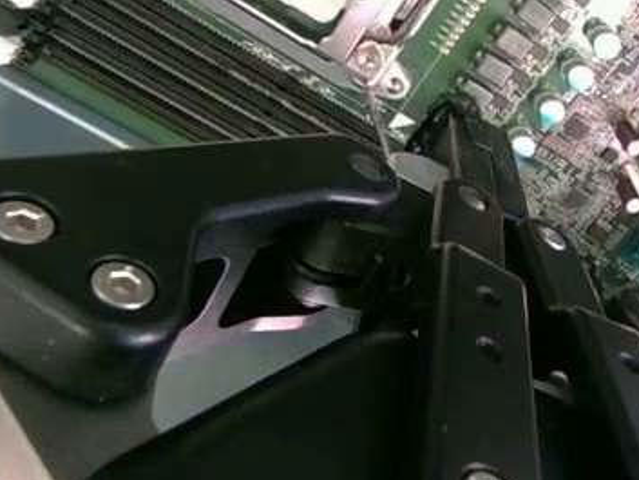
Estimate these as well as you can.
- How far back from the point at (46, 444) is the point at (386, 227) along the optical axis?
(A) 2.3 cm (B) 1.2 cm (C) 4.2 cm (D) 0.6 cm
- (C) 4.2 cm
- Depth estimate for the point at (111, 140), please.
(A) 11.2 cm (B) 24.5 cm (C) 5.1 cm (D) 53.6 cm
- (B) 24.5 cm
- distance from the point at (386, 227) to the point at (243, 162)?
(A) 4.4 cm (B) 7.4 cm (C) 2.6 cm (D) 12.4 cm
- (C) 2.6 cm
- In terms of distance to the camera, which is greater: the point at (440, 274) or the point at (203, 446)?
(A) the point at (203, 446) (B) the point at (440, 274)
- (B) the point at (440, 274)
